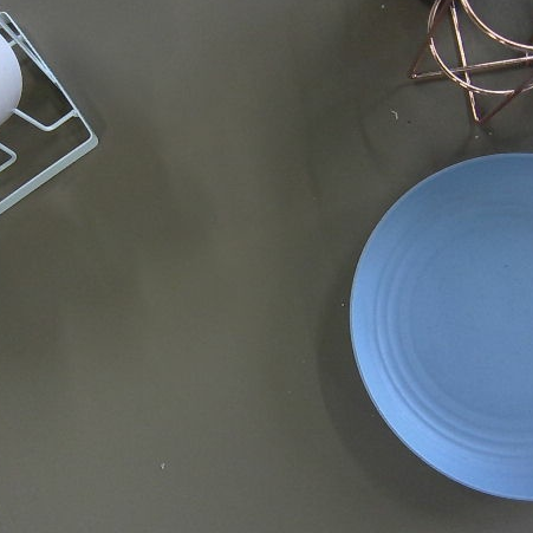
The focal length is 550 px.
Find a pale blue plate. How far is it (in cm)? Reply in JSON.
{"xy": [479, 293], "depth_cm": 39.1}
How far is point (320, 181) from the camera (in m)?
0.412
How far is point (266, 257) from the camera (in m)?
0.408
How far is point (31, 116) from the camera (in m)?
0.433
